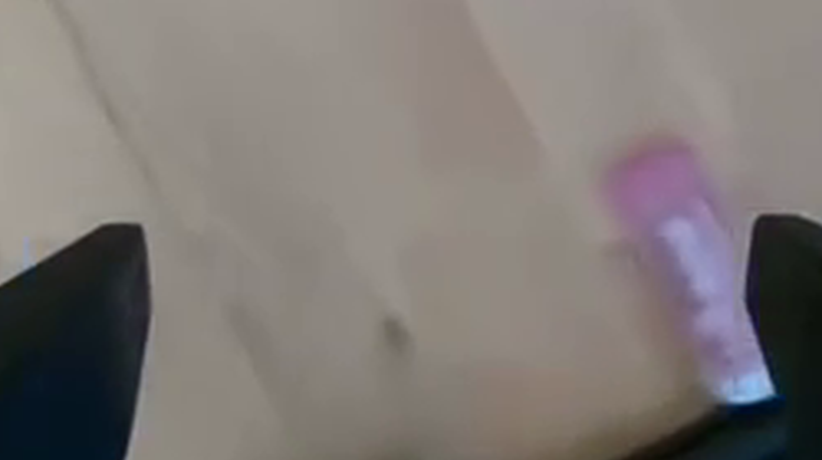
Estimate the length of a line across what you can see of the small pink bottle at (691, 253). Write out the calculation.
True size ≈ 6.9 cm
Edges: (637, 152), (768, 395)
Apparent size = sqrt((768 - 637)^2 + (395 - 152)^2) = 276 px
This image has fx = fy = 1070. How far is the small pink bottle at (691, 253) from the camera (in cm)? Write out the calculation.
Distance from the camera = focal length * true size / apparent size = 1070 * 6.9 / 276 = 26.8 cm
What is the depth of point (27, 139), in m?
0.286
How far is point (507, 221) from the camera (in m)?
0.283
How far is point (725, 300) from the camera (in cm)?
27.7
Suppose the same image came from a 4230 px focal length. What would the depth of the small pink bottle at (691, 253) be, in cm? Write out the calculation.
Distance from the camera = focal length * true size / apparent size = 4230 * 6.9 / 276 = 105.8 cm
